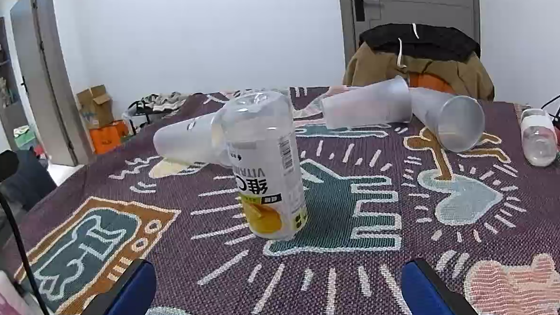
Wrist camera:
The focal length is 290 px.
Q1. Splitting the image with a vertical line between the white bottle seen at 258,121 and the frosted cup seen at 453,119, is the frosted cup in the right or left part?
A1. Right

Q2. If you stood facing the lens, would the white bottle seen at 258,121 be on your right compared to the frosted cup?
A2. Yes

